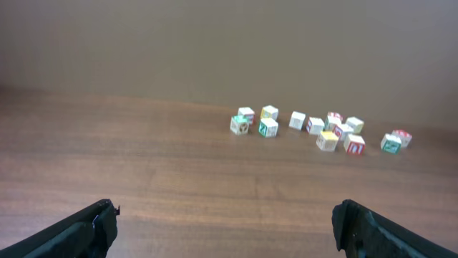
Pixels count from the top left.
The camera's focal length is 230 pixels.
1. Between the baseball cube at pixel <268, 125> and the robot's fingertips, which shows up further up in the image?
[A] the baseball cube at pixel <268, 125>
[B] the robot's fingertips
A
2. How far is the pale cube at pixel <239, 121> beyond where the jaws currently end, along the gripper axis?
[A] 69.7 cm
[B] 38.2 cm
B
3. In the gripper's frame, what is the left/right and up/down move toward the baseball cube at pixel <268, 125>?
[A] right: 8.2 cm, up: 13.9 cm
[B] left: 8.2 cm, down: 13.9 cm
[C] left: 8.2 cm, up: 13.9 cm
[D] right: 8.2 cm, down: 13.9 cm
D
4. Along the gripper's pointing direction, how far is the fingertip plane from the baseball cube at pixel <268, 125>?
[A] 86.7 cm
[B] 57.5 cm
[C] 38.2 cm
C
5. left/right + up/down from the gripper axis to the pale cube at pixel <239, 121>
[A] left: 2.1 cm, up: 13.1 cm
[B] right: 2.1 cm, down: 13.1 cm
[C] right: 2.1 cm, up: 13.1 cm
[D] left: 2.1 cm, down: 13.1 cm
B
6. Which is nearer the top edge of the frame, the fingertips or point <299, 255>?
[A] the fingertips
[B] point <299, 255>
A
